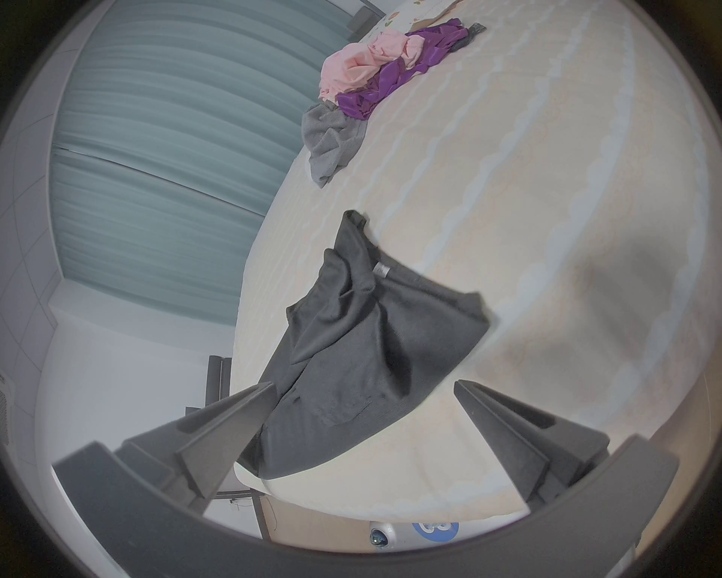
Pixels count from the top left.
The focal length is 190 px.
Prompt: What's the camera's distance to point 339,277?
Response: ~21.2 centimetres

Prompt: In this picture, how far from the camera is point 269,133?
Response: ~107.5 centimetres

Prompt: quick check: point 519,189 or point 287,192 closer to cam?
Response: point 519,189

Prompt: What's the z-distance of point 392,405 from the camera?
Response: ~12.8 centimetres

